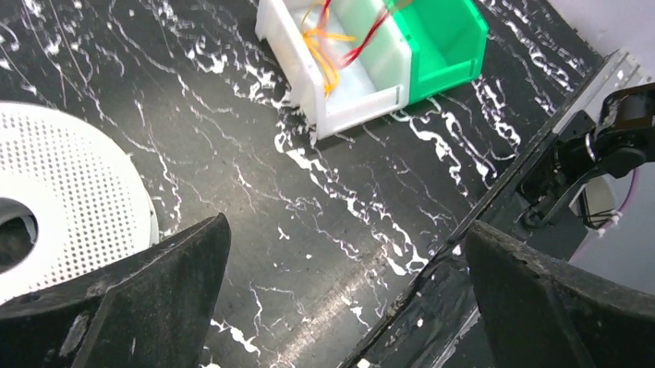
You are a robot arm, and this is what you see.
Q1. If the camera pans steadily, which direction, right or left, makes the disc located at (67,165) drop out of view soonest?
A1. right

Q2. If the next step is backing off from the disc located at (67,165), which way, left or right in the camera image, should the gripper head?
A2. right

